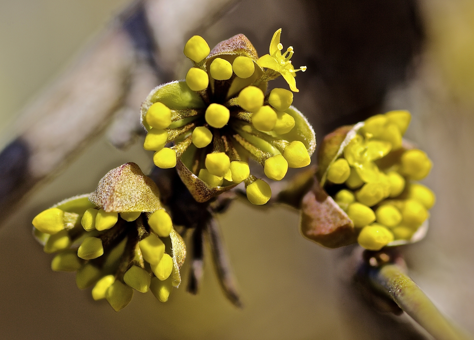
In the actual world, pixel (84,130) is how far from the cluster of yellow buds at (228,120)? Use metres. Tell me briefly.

A string stretched from pixel (84,130) to the cluster of yellow buds at (228,120) would measure 0.017m.

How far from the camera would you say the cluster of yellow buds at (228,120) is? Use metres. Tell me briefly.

The depth of the cluster of yellow buds at (228,120) is 0.037m.

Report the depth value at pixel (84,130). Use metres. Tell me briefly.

Along the camera's viewing axis, pixel (84,130) is 0.049m out.

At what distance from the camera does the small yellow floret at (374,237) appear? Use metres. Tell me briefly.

The small yellow floret at (374,237) sits 0.039m from the camera.

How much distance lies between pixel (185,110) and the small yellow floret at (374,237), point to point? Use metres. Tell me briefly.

The small yellow floret at (374,237) lies at a distance from pixel (185,110) of about 0.016m.

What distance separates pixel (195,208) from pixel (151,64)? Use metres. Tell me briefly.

As the crow flies, pixel (195,208) to pixel (151,64) is 0.017m.

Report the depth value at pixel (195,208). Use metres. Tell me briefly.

Pixel (195,208) is at a depth of 0.040m.

